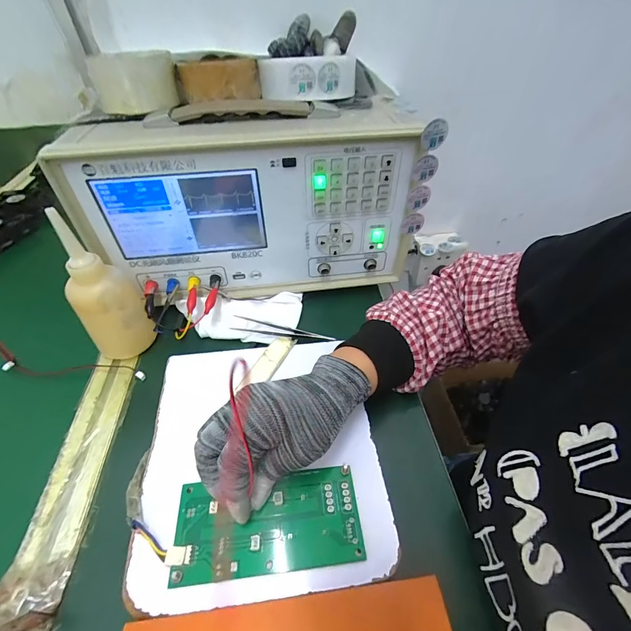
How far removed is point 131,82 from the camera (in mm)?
323

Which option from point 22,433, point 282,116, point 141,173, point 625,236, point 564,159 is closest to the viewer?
point 625,236

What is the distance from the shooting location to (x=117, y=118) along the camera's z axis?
1.115 ft

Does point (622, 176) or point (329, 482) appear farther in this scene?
point (622, 176)

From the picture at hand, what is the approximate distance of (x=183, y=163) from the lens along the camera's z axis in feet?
1.019

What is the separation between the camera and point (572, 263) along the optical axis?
26.9 centimetres

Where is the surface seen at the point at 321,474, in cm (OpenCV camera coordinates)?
(0.5, 13.0, 27.3)

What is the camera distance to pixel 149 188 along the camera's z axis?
324 mm

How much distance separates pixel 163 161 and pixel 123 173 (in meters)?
0.040

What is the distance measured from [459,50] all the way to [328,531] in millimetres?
612

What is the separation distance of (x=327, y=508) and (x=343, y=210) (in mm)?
284

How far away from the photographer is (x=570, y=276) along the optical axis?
0.904 ft

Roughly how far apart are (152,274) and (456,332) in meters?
0.344

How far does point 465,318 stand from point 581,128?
0.399 meters

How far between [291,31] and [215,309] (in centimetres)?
31.4

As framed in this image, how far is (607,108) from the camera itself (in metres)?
0.465

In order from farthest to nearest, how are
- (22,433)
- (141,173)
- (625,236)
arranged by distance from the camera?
(22,433) → (141,173) → (625,236)

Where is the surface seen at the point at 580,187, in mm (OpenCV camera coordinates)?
(447, -216, 563)

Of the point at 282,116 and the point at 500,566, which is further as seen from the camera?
the point at 282,116

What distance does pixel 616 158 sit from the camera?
525mm

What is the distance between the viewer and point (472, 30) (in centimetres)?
43.5

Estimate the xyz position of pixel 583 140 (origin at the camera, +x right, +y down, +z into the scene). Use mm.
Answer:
(404, -264, 502)
